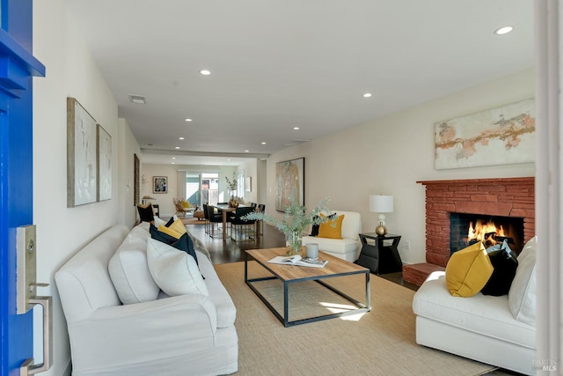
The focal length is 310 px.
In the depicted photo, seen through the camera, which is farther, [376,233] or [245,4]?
[376,233]

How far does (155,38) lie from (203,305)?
2.09m

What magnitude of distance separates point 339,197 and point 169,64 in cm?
429

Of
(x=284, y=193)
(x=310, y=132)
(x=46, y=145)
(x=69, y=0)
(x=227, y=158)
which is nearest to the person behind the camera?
(x=46, y=145)

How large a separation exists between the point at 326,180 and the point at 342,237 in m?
1.94

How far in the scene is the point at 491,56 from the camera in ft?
9.43

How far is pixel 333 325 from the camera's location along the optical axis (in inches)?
109

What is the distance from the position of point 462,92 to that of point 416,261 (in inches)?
92.4

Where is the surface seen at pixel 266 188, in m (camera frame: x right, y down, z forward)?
(-0.50, 0.03, 10.73)

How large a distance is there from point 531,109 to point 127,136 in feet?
18.5

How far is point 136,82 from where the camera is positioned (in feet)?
11.4

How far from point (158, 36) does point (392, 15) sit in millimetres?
1787

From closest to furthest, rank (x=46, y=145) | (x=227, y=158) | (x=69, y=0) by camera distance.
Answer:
1. (x=46, y=145)
2. (x=69, y=0)
3. (x=227, y=158)

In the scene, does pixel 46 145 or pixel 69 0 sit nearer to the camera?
pixel 46 145

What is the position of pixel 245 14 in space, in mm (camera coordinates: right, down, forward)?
(-250, -1218, 2176)

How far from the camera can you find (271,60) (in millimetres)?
2910

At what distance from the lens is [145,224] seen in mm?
4117

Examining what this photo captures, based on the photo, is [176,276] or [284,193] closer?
[176,276]

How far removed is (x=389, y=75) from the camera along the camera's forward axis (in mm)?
3277

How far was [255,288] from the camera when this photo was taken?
3.71m

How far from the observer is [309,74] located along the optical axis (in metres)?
3.25

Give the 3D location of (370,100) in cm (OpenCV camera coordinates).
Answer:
(121, -118, 420)

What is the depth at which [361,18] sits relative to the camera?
7.30 ft
